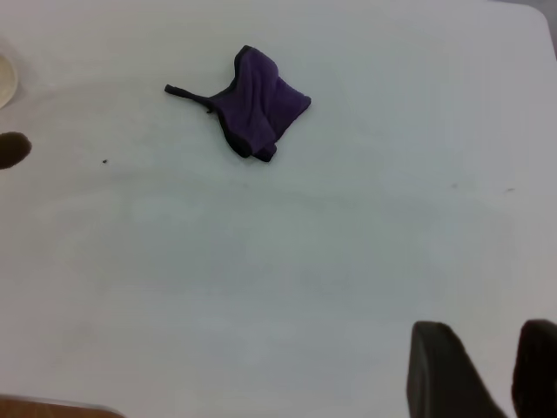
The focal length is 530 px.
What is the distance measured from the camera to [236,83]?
602 millimetres

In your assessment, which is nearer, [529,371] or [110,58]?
[529,371]

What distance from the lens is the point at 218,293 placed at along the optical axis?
48.9 centimetres

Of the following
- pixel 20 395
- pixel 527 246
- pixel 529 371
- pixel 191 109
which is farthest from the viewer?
pixel 191 109

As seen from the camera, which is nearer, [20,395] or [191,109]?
[20,395]

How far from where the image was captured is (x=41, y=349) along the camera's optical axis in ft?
1.506

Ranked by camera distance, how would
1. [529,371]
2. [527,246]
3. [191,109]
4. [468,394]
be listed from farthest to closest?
[191,109] > [527,246] > [529,371] > [468,394]

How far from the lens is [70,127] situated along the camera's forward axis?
58.2 centimetres

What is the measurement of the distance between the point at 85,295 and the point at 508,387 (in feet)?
1.244

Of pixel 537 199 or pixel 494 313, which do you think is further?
pixel 537 199

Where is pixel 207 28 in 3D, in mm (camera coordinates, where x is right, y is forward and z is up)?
(-83, 670, 233)

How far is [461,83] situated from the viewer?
0.636m

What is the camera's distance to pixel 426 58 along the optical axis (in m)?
0.655

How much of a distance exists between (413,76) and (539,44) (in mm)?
178

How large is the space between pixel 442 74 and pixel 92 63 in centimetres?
41.8

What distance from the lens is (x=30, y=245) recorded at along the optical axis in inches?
20.02

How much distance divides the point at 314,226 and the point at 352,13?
12.81 inches

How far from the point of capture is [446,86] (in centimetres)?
63.2

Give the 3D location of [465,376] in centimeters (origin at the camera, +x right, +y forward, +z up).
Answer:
(3.5, 9.8, -3.0)

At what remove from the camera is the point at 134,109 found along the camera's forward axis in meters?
0.598

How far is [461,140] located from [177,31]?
1.204 ft

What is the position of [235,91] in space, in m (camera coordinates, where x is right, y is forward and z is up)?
(-0.043, 0.599, 0.139)

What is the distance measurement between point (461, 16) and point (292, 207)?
0.374 m
